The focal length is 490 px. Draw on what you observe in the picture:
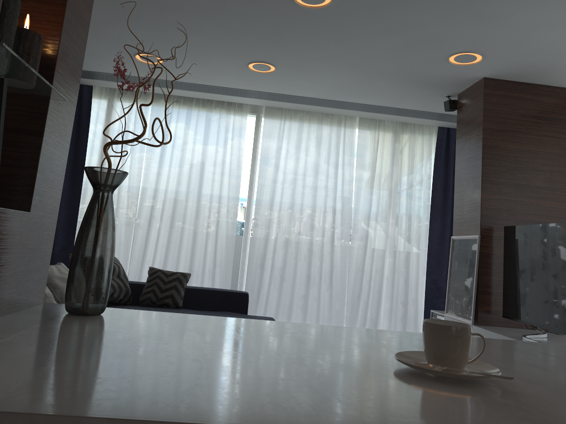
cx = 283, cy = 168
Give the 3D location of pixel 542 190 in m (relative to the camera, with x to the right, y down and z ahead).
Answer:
(2.16, 0.19, 4.06)

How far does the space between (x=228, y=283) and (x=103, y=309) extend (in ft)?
9.70

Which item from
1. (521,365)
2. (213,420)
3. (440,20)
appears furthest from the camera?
(440,20)

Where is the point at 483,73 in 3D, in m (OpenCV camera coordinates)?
(1.68, -0.80, 4.08)

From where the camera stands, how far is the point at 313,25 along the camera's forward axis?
3512 millimetres

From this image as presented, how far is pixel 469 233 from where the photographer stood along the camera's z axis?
412 cm

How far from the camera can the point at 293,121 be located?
5.71 metres

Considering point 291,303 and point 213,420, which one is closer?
point 213,420

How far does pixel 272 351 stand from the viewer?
91 centimetres

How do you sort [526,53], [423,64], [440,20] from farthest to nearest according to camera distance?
1. [423,64]
2. [526,53]
3. [440,20]

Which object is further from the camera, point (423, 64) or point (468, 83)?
point (468, 83)

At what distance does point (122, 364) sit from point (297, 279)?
189 inches

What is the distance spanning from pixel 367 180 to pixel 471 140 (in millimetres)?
1603

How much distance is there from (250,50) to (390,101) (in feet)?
5.66

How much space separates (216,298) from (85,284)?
3.98 m

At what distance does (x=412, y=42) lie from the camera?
3.63 metres

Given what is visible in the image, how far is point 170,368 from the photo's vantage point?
2.38 feet

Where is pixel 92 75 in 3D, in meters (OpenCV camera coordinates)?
(-1.99, -0.97, 5.08)

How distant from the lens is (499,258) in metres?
3.93

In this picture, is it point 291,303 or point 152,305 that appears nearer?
point 152,305

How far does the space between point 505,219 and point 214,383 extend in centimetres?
383

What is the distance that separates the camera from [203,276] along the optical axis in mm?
5340

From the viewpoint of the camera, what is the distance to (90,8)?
1.34 m
